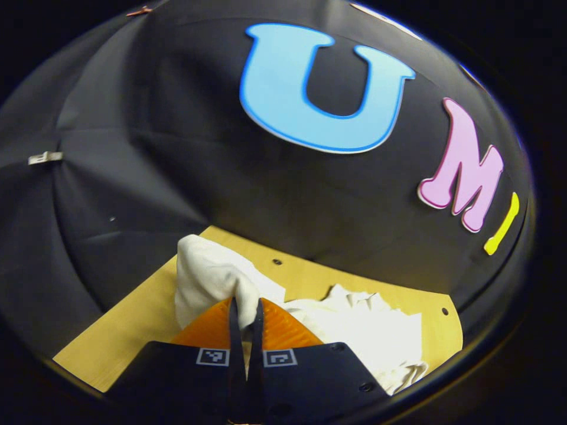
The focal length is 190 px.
Where in the image do you see the black booth wall, and how far from the camera (in millimeters)?
x=137, y=177, 366 millimetres
Depth reading at the wooden table at x=137, y=319? Answer in a sentence.
I'd say 198 millimetres.
What's the distance to point x=96, y=265 from the camera position? Tell me briefly.
Maybe 326 millimetres.
Where along the depth axis is point x=113, y=201, counting from the camera? Answer in a sentence.
It's about 340 millimetres away.
